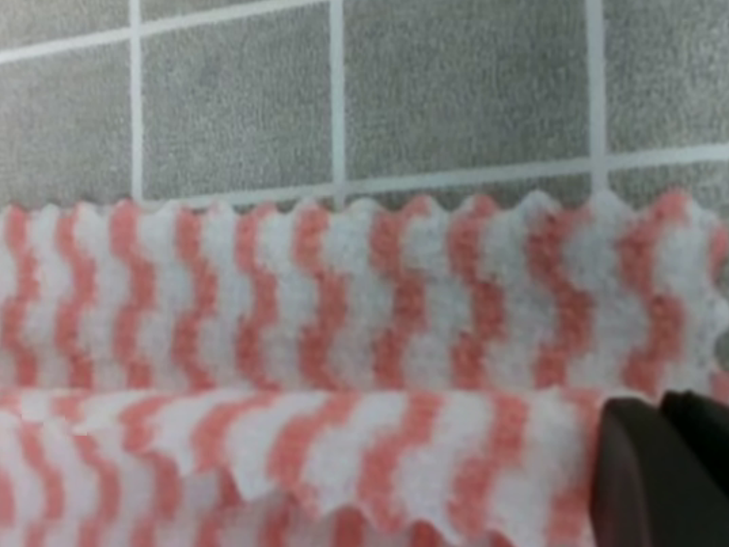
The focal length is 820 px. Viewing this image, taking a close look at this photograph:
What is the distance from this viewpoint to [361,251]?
0.513 feet

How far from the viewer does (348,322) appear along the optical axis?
157mm

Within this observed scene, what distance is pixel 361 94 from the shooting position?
15.8 centimetres

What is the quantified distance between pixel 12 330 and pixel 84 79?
0.192 ft

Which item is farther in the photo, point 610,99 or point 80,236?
point 80,236

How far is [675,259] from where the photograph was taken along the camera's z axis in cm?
13.7

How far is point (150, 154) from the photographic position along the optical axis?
0.574ft

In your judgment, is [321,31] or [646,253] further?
[321,31]

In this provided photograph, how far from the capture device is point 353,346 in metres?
0.16

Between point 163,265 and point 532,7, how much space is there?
0.09 meters

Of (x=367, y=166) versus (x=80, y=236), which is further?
(x=80, y=236)

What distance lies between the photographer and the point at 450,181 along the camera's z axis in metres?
0.15

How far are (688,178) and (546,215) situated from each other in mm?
23

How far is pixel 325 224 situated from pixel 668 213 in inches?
2.40

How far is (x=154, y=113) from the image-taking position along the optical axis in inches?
6.89

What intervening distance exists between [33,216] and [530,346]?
11.4cm

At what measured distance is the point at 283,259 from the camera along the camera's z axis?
0.532 feet

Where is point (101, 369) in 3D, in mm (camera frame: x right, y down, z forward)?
(-57, 21, 176)

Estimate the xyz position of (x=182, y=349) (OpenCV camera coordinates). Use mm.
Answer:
(-38, 16, 170)

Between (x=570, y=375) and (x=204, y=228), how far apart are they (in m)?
0.08

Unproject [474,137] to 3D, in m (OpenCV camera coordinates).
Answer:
(0.020, -0.024, 0.150)
